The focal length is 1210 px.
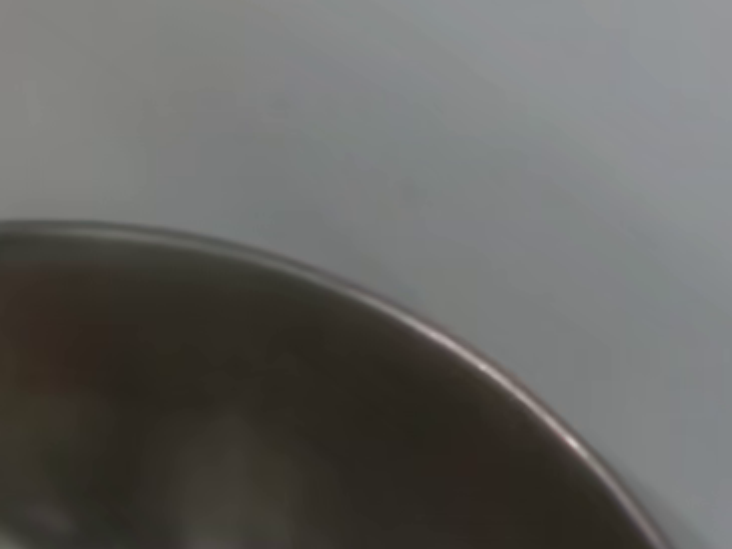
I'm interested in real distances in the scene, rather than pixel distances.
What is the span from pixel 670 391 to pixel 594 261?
0.036 metres

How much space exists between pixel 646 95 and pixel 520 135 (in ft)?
0.113

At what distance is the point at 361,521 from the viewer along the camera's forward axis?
0.793 feet

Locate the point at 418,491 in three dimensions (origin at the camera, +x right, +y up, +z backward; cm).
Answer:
(1.0, -4.4, -24.3)

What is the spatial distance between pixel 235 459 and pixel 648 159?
0.125m

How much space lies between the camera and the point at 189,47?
1.015 feet

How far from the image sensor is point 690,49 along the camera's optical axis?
0.309 metres

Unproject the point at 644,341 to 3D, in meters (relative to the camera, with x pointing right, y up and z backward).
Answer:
(0.063, -0.015, -0.271)

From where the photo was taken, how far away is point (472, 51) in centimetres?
30.7

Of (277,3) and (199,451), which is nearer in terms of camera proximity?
(199,451)

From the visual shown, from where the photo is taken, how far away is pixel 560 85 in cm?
30.3

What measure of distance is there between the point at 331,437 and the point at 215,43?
0.378 feet

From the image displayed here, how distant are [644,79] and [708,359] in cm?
7.7

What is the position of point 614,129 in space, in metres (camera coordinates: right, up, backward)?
(0.061, 0.036, -0.297)

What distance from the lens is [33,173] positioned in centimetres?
29.3

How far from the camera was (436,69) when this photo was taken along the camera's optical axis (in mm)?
305

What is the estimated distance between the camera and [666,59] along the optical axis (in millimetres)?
307

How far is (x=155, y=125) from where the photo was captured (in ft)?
0.982

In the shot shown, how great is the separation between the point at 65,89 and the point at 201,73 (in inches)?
1.30
